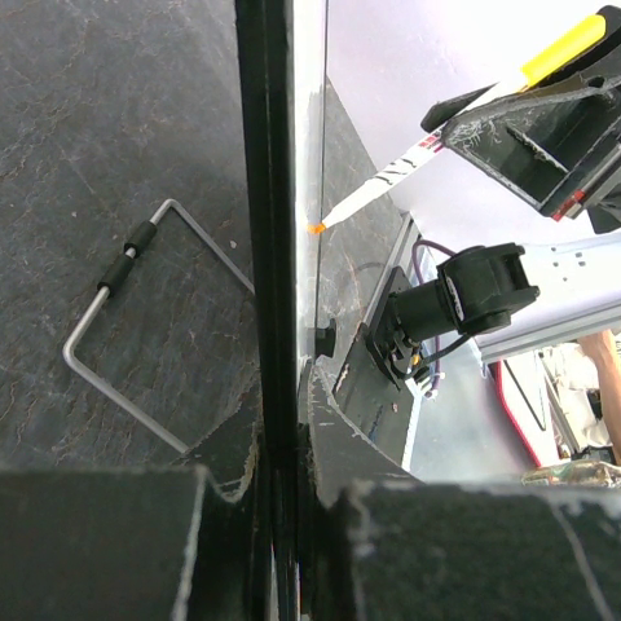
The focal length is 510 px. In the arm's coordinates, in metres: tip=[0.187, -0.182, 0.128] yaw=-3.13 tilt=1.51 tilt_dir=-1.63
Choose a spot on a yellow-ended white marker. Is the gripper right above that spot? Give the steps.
Yellow-ended white marker: at (590, 31)
Going straight down, the gripper lands at: (58, 465)
Error right in the image ≈ 0.085 m
Error up in the image ≈ 0.181 m
Image right, in the arm's axes = (cos(yaw), sin(yaw)) = (cos(-3.13), sin(-3.13)) = (-1.000, -0.012)
Image up, in the arm's axes = (-sin(yaw), cos(yaw)) = (0.012, -1.000)
Move = error right × image right + error up × image up = 0.085 × (-1.000, -0.012) + 0.181 × (0.012, -1.000) = (-0.083, -0.182) m
New position = tip + move = (0.187, -0.182) + (-0.083, -0.182) = (0.104, -0.364) m
Distance to move = √((-0.083)² + (-0.182)²) = 0.200 m
Lined up (within 0.02 m)? 0.200 ≥ 0.02, so no
